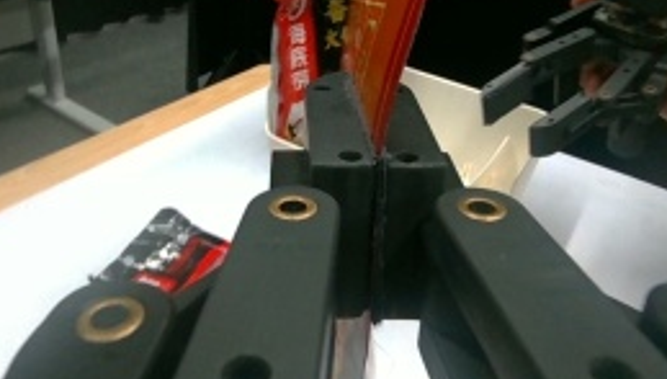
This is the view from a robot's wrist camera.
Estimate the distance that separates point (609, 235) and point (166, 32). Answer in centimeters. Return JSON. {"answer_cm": 242.1}
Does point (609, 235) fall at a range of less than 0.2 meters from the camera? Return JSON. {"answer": false}
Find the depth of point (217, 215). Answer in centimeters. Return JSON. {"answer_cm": 48.3}
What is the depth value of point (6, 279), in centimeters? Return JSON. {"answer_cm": 39.7}
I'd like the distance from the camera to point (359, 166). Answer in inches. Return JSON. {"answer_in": 3.3}
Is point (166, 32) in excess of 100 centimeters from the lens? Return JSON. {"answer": true}
